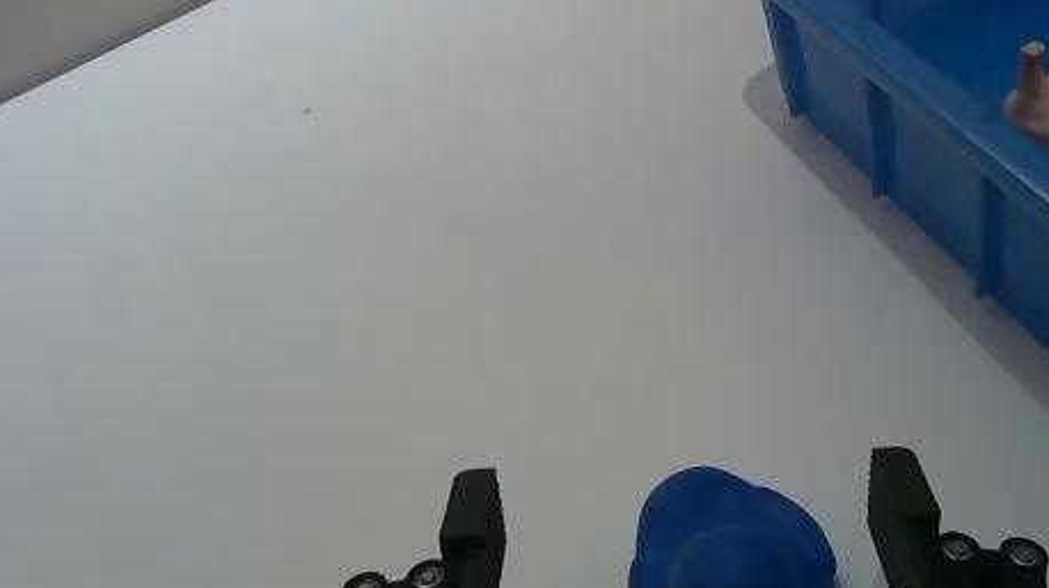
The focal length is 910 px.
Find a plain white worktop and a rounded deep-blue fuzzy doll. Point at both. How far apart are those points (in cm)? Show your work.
Plain white worktop: pixel (360, 294), depth: about 30.8 cm
Rounded deep-blue fuzzy doll: pixel (736, 573), depth: about 17.0 cm
Gap in the image plane: about 11.9 cm
Depth gap = 30.8 - 17.0 = 13.8 cm
Distance = sqrt(gap in the image plane^2 + depth gap^2) = sqrt(11.9^2 + 13.8^2) = 18.2 cm
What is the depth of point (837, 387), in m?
0.241
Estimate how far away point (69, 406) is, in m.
0.308
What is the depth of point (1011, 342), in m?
0.237
